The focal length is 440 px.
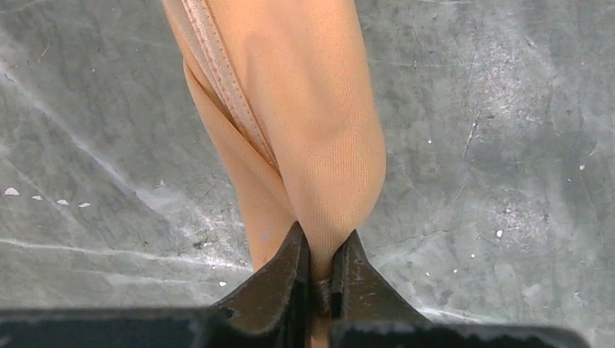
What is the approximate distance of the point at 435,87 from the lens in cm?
17.0

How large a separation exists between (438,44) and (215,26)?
84mm

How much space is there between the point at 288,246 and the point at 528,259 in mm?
128

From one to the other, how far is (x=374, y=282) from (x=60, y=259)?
0.165 m

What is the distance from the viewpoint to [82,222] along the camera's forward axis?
195 millimetres

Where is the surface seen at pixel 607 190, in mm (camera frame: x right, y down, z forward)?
(131, 7, 177)

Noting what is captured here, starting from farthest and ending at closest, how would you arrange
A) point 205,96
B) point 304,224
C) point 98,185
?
1. point 98,185
2. point 205,96
3. point 304,224

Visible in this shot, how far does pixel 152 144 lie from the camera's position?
18.4 centimetres

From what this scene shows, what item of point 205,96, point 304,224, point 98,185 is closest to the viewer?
point 304,224

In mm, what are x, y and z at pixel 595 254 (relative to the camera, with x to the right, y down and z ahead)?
(132, 37, 185)

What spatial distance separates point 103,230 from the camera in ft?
0.642

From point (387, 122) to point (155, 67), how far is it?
9.4 cm

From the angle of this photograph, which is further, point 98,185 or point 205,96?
point 98,185

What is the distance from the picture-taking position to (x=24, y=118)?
0.604 feet

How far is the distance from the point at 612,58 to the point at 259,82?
0.459ft

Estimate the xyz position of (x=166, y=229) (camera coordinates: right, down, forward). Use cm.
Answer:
(-6.1, 2.4, 19.4)

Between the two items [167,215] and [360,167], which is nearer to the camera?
[360,167]

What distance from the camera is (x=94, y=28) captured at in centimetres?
17.3

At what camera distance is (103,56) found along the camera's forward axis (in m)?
0.175

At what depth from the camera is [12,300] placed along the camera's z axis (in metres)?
0.208

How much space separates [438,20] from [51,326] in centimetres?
16.3

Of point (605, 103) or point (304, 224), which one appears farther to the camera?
point (605, 103)

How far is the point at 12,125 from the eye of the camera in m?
0.185
